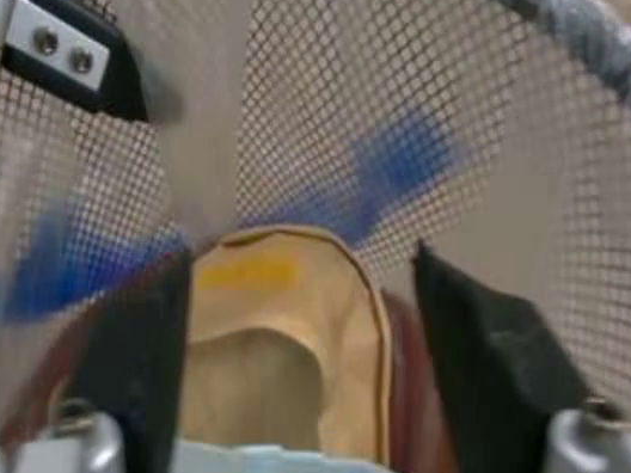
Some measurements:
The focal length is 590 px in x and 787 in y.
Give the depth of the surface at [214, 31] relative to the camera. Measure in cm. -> 17.4 cm
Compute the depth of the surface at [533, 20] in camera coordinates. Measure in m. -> 0.142 m
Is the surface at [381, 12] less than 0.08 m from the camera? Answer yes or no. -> No
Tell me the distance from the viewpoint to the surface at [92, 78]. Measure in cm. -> 16.2 cm
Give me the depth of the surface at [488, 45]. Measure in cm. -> 15.6 cm
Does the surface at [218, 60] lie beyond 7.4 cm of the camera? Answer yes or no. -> Yes
